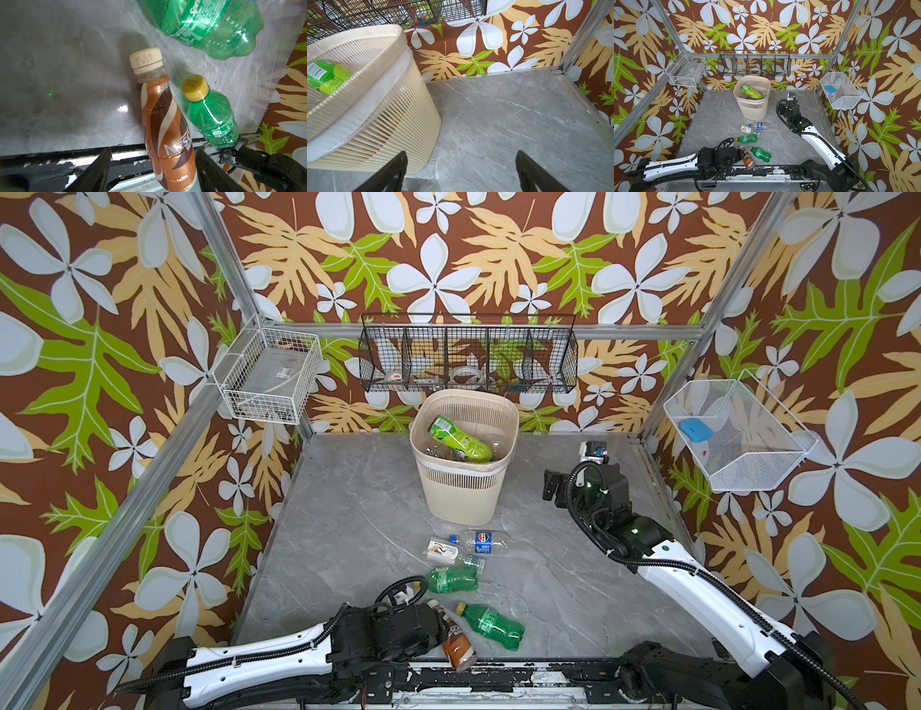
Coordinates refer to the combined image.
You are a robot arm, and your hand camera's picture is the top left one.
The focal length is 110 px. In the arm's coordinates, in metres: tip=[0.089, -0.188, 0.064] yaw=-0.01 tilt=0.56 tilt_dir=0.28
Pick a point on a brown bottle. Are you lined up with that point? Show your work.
Brown bottle: at (166, 124)
Spot straight below the gripper: (140, 141)
Gap right in the image ~ 0.018 m
Gap up in the image ~ 0.022 m
Image right, in the arm's axes = (cos(yaw), sin(yaw)) = (cos(-0.01), sin(-0.01)) = (1.000, -0.010)
Image up, in the arm's axes = (-sin(yaw), cos(yaw)) = (0.010, 1.000)
Move = gap right * image right + gap up * image up = 0.018 * (1.000, -0.010) + 0.022 * (0.010, 1.000) = (0.018, 0.022) m
Goal = tip + move = (0.089, -0.188) + (0.018, 0.022) = (0.107, -0.166) m
Length of the move = sqrt(0.018**2 + 0.022**2) = 0.028 m
Lined up (within 0.02 m)? 0.028 >= 0.02, so no
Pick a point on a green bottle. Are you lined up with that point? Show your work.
Green bottle: at (210, 116)
Spot straight below the gripper: (140, 141)
Gap right in the image ~ 0.100 m
Gap up in the image ~ 0.005 m
Image right, in the arm's axes = (cos(yaw), sin(yaw)) = (cos(-0.01), sin(-0.01)) = (1.000, -0.010)
Image up, in the arm's axes = (-sin(yaw), cos(yaw)) = (0.010, 1.000)
Move = gap right * image right + gap up * image up = 0.100 * (1.000, -0.010) + 0.005 * (0.010, 1.000) = (0.100, 0.004) m
Goal = tip + move = (0.089, -0.188) + (0.100, 0.004) = (0.189, -0.184) m
Length of the move = sqrt(0.100**2 + 0.004**2) = 0.100 m
Lined up (within 0.02 m)? 0.100 >= 0.02, so no
